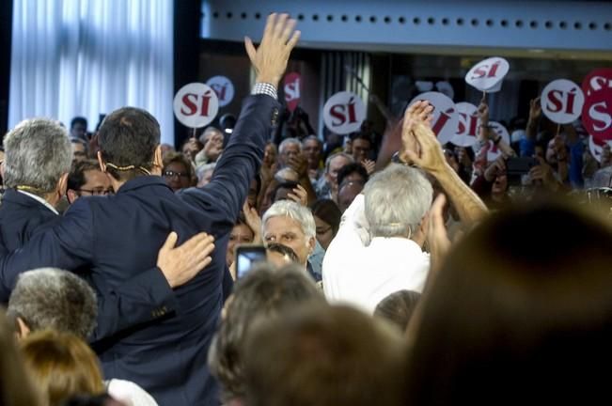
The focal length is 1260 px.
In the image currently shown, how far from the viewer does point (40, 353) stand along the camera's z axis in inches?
86.8

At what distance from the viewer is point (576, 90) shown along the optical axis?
12109mm

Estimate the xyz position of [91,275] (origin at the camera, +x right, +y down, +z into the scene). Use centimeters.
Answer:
(-58, 20, 339)

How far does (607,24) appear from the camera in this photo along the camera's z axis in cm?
1673

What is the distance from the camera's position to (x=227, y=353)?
208cm

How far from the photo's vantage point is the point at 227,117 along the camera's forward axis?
1349 cm

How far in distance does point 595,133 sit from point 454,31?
6.16 m

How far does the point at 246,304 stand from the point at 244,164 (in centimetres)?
169

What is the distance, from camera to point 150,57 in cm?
1614

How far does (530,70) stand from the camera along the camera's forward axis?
917 inches

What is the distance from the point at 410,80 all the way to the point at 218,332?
22.0 meters

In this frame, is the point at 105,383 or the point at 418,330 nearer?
the point at 418,330

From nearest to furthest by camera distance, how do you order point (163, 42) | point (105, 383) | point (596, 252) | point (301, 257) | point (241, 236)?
point (596, 252), point (105, 383), point (301, 257), point (241, 236), point (163, 42)

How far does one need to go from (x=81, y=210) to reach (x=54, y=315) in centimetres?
55

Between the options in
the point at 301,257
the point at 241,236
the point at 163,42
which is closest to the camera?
the point at 301,257

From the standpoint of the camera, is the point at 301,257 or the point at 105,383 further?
the point at 301,257

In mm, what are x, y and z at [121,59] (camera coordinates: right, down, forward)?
(-2289, -1781, 15617)

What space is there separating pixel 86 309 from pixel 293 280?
89cm

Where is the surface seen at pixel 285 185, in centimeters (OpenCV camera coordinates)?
(-11, -10, 697)

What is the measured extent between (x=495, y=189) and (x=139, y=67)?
8.02 meters

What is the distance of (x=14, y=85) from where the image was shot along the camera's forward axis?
14195 millimetres

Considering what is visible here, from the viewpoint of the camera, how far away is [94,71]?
50.1 ft

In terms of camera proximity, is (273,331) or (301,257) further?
(301,257)
